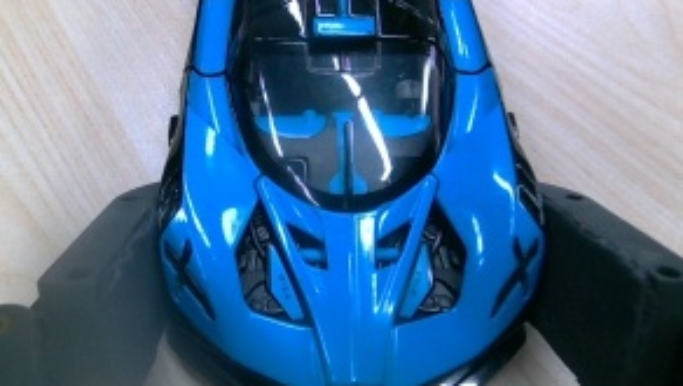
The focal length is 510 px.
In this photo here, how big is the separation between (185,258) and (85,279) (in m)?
0.020

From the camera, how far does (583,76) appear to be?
0.455 feet

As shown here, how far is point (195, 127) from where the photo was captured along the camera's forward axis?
0.085 m

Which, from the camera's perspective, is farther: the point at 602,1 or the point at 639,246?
the point at 602,1

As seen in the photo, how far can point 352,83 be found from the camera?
0.306 ft

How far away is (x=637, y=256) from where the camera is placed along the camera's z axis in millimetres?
68

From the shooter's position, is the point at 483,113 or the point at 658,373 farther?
the point at 483,113

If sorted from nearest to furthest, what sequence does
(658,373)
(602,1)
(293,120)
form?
1. (658,373)
2. (293,120)
3. (602,1)

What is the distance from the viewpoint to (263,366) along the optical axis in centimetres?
8.0

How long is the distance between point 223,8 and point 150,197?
40mm

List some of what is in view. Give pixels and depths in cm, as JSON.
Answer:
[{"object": "blue car", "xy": [347, 153], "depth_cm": 9.0}]

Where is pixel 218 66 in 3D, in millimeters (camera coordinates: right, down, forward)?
(-23, -23, 91)

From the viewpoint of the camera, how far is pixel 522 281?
0.079 metres

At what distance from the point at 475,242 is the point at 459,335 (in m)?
0.015

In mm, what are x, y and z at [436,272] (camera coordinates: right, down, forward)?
(15, 13, 86)

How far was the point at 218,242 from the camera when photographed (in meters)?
0.078

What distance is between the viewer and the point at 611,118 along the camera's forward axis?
132 millimetres

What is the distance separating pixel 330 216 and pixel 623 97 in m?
0.094
